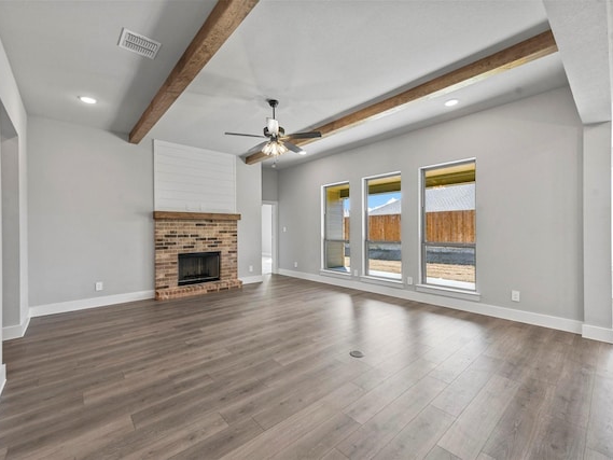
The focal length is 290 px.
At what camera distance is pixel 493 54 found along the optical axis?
2711 millimetres

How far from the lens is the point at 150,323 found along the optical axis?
12.0 ft

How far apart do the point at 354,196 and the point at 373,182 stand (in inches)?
17.6

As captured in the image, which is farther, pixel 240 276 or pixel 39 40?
pixel 240 276

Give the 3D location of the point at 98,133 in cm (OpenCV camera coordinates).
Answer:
(-334, -156, 452)

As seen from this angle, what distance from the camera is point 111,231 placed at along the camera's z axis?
4.62 meters

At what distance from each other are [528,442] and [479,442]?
277 millimetres

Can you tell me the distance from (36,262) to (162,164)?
237cm

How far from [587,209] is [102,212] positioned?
6.49m

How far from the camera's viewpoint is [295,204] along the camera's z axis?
23.9 feet

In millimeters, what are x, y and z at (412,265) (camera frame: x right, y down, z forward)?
(1772, 600, 4925)

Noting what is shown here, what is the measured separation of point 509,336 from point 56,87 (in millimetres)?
5810

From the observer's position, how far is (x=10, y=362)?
2.54m

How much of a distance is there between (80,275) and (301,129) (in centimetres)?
411

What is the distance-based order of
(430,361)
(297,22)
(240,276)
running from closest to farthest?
(297,22), (430,361), (240,276)

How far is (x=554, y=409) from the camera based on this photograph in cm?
198

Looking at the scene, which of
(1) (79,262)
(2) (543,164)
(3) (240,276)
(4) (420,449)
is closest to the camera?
(4) (420,449)

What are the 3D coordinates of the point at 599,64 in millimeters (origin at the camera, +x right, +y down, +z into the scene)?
(2090, -1186, 2132)

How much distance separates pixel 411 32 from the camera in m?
2.39

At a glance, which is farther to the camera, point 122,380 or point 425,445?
point 122,380

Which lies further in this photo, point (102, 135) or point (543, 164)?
point (102, 135)

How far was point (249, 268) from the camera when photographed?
6491 mm

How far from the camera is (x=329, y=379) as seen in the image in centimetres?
233
